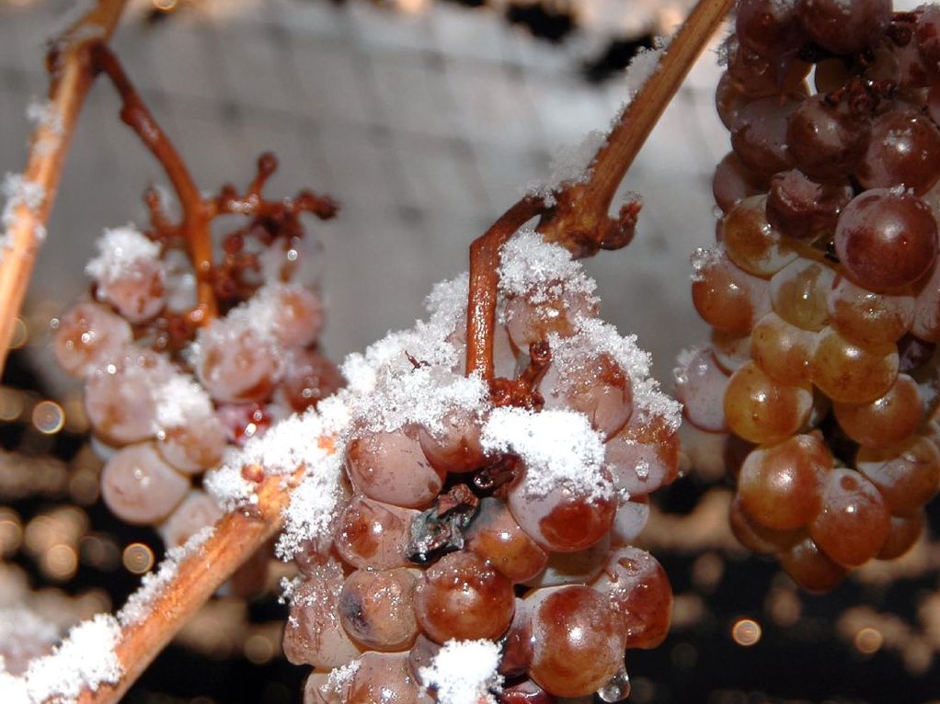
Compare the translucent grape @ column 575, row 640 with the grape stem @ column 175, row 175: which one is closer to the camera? The translucent grape is nearer.
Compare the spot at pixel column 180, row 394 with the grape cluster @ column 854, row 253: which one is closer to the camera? The grape cluster @ column 854, row 253 is nearer.
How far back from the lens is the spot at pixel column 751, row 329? It's about 24.6 cm away.
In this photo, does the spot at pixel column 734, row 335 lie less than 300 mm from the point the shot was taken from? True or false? True
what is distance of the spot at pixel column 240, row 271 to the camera It's 28.5 cm away.
